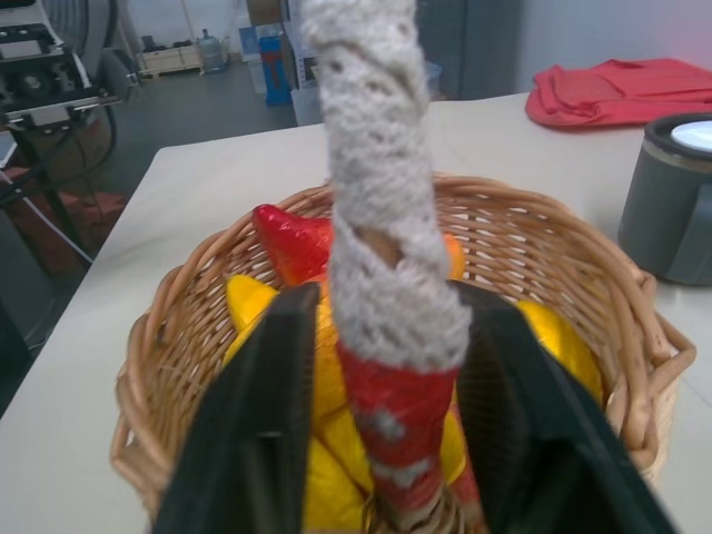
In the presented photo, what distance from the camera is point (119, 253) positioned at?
44.4 centimetres

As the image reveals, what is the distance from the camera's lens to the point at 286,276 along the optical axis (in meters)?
0.209

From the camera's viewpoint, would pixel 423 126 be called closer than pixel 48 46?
Yes

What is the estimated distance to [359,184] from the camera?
6.3 centimetres

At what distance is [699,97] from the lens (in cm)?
57.8

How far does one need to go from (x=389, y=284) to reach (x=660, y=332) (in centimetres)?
12.5

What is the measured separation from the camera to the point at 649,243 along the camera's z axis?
323mm

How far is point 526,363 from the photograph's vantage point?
0.211 ft

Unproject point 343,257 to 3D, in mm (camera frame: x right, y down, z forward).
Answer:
(-1, -1, 65)

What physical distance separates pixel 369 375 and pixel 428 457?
0.076 feet

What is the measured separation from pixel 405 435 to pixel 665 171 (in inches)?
12.52

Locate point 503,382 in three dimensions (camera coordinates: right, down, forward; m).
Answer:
(0.022, 0.017, 0.062)

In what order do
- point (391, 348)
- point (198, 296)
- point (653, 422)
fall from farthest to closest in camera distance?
point (198, 296)
point (653, 422)
point (391, 348)

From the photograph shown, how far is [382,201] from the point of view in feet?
0.205

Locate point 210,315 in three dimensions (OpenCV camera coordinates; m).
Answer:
(-0.067, 0.024, 0.211)

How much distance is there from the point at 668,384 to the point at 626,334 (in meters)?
0.025

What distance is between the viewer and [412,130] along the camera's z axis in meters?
0.064

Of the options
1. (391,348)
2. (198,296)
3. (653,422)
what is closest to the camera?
(391,348)

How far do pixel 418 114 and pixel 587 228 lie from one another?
6.24 inches

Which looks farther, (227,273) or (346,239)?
(227,273)

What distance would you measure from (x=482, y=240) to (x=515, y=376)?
0.618 ft

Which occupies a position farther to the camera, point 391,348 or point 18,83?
point 18,83

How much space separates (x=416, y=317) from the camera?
6.2cm
